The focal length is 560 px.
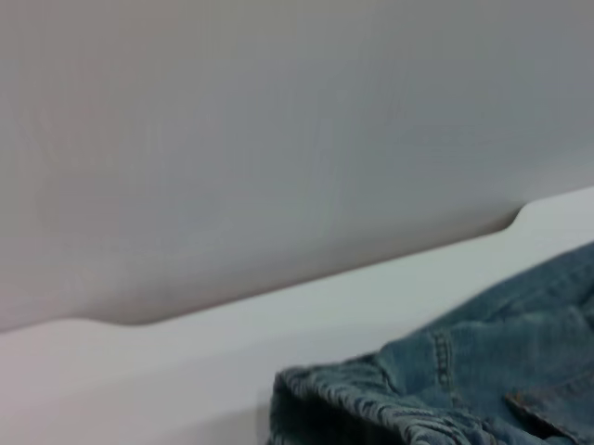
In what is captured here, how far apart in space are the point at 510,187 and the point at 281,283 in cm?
21.5

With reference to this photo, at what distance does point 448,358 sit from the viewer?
0.349 meters

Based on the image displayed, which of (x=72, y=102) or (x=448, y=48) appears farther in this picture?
(x=448, y=48)

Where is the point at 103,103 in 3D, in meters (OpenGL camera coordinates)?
(-0.094, 0.061, -0.287)

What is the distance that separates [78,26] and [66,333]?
0.625 ft

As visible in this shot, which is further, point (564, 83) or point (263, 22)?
point (564, 83)

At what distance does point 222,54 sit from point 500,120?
0.232m

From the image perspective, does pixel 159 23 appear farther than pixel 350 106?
No

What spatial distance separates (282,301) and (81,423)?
0.471ft

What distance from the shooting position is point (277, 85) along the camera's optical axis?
0.323m

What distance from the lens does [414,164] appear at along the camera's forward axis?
0.421 meters

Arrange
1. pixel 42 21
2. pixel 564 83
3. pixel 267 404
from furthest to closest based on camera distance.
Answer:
pixel 564 83
pixel 267 404
pixel 42 21

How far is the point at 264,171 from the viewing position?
0.363 metres

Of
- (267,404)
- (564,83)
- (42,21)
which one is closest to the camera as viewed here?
(42,21)

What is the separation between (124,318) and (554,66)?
0.354 metres

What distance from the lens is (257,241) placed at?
0.409 metres

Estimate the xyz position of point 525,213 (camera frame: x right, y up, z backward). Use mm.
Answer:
(198, 9, -481)

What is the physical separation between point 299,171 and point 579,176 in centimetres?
29.3

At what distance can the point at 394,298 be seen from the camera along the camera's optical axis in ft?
1.310

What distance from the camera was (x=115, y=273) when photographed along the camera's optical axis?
0.373 meters

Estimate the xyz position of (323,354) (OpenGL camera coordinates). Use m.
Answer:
(0.021, -0.083, -0.360)

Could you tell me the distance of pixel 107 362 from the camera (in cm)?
34.3

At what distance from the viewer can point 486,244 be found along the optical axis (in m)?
0.448
